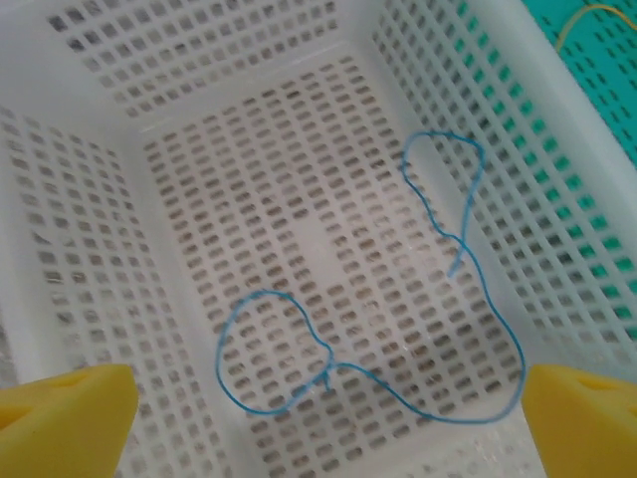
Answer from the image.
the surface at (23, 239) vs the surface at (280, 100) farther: The surface at (280, 100).
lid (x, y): Lid not visible.
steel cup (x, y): Not in frame.
